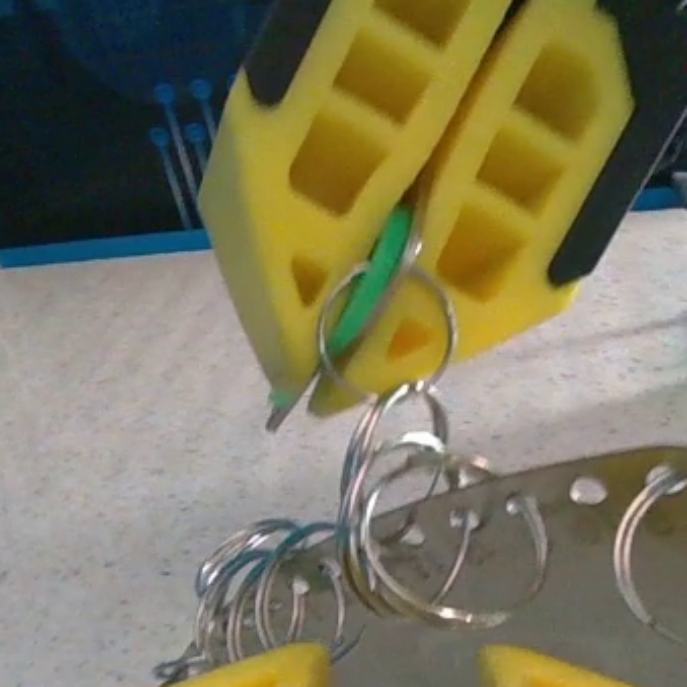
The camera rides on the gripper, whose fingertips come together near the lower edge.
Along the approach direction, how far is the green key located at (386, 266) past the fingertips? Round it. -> About 3 centimeters, forward only.
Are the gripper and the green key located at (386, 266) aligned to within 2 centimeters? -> nope
